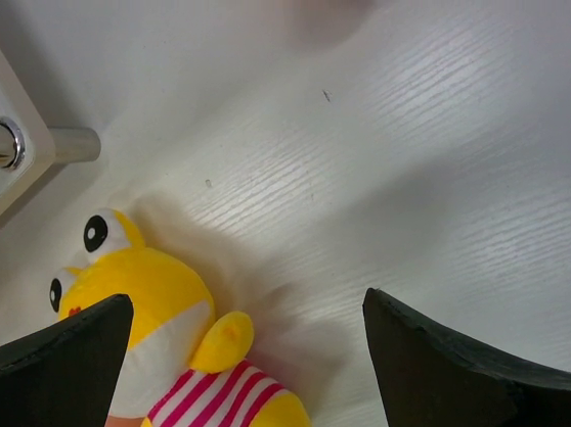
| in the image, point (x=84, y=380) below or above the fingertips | below |
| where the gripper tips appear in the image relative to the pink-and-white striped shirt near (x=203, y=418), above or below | above |
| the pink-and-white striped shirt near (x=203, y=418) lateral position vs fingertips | left by 3 cm |
